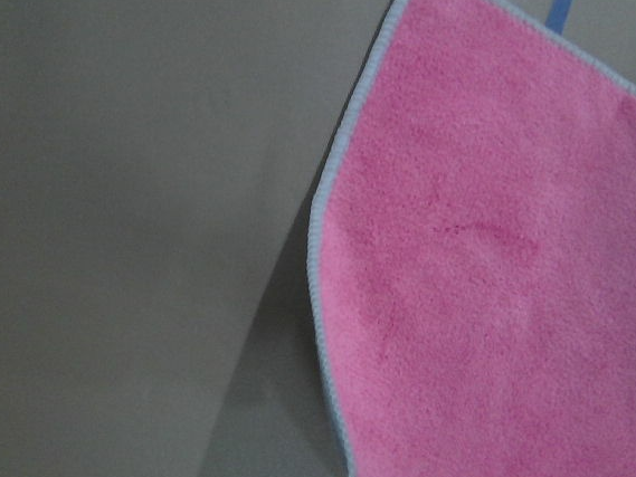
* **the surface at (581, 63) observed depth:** 10.9 in
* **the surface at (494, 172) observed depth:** 9.7 in
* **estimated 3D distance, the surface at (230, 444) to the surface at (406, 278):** 4.1 in
